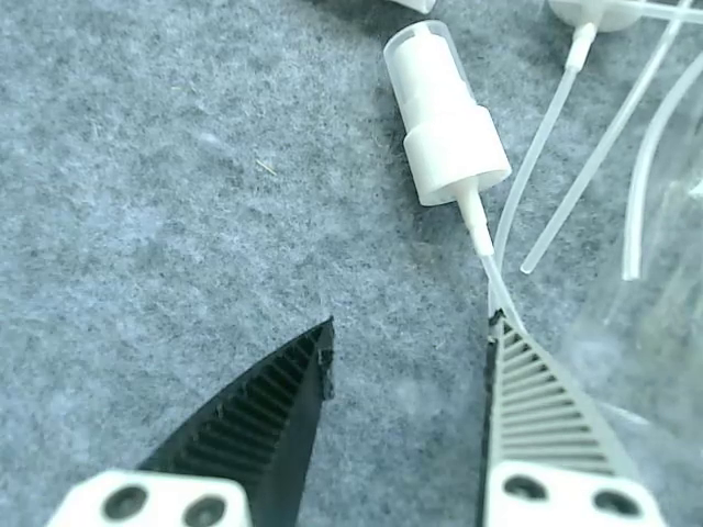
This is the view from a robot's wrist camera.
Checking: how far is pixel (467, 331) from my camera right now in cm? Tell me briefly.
I'd say 13.5 cm.
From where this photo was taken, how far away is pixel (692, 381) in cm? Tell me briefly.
I'd say 13.2 cm.
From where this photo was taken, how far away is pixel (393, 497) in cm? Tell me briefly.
About 13.3 cm.
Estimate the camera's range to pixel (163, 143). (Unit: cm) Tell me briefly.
Roughly 14.0 cm from the viewpoint.
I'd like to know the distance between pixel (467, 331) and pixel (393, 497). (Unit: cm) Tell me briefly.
It's about 4.9 cm.
